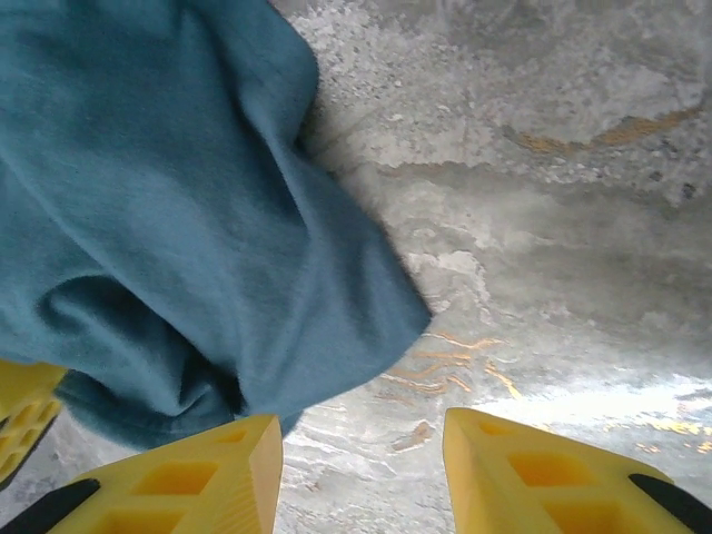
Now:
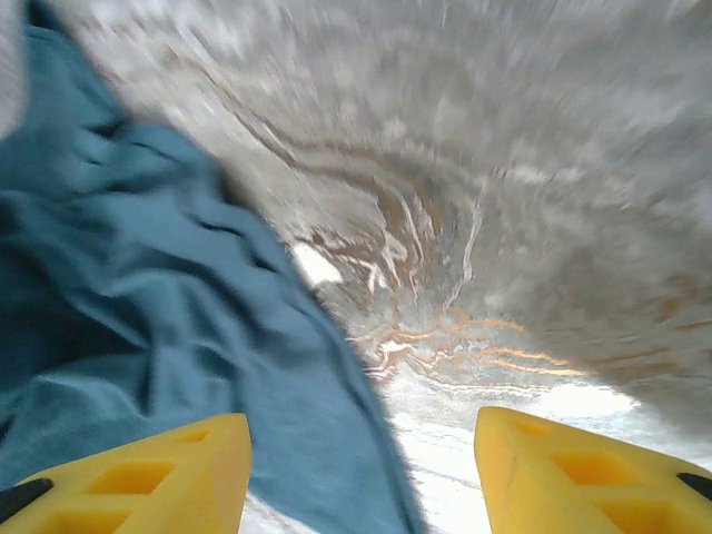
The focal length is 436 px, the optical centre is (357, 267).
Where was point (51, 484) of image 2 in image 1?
on the gripper
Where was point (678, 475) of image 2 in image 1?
on the gripper
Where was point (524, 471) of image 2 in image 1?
on the gripper
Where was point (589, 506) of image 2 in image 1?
on the gripper
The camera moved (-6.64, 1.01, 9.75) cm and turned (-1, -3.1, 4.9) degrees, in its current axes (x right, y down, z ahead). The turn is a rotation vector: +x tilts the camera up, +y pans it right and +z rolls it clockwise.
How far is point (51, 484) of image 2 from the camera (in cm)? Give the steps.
In image 1: it moves with the camera, so can't triangulate
Depth ≈ 6.4 cm
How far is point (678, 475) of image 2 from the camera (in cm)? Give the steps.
In image 1: it moves with the camera, so can't triangulate
Depth ≈ 6.2 cm
